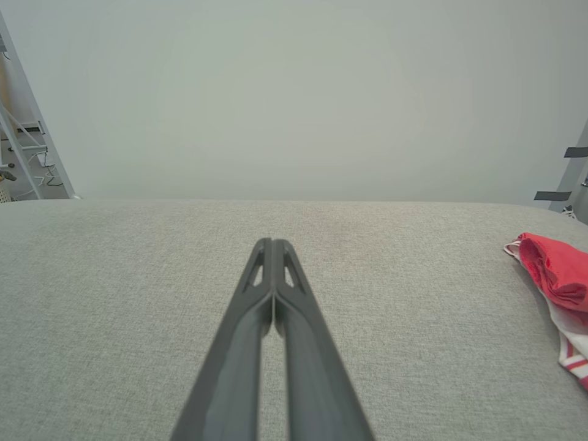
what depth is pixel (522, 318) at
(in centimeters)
Approximately 27.4 cm
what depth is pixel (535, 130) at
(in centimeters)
Approximately 59.8 cm
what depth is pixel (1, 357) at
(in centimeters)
Approximately 22.7 cm
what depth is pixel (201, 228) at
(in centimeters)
Approximately 39.5 cm
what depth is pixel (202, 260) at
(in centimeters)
Approximately 33.5 cm
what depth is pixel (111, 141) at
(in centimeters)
Approximately 70.3 cm
